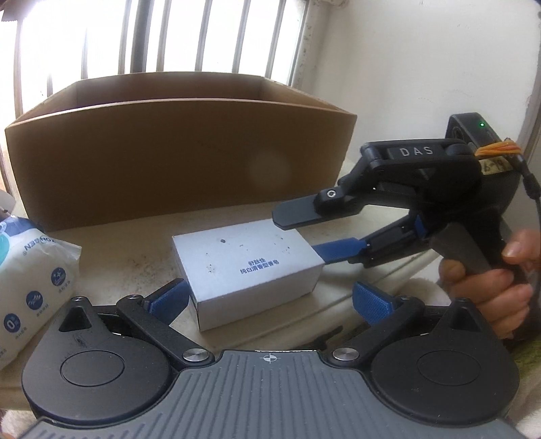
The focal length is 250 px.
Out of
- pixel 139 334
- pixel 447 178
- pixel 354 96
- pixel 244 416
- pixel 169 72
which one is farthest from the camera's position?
pixel 354 96

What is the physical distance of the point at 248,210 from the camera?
279 mm

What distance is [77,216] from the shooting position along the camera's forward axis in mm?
192

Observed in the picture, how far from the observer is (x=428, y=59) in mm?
455

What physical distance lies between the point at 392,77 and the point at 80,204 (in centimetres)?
75.1

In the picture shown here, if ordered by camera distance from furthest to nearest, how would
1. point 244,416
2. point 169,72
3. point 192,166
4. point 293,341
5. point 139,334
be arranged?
point 169,72 → point 192,166 → point 293,341 → point 139,334 → point 244,416

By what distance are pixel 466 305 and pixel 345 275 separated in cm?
14.8

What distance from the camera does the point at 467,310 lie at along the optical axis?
71 mm

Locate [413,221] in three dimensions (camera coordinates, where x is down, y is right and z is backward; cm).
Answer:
(-0.2, 10.5, -17.4)

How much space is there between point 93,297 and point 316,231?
225 mm

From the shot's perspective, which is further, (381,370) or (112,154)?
(112,154)

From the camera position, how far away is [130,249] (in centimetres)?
19.8

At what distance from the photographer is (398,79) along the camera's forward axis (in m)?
0.556

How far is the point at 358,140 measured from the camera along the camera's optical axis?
74.5cm

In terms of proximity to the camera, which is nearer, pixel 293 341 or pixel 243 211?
pixel 293 341

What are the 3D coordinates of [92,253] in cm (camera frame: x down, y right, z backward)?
(2.8, -16.5, -18.1)

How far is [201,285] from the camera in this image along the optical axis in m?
0.132

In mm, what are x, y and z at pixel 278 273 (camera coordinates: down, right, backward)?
(31, 1, -152)

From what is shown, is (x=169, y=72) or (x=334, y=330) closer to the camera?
(x=334, y=330)

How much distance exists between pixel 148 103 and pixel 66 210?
0.131 m

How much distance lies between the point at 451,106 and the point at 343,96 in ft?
1.231

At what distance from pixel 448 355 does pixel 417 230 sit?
0.137 m

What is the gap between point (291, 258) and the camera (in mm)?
166
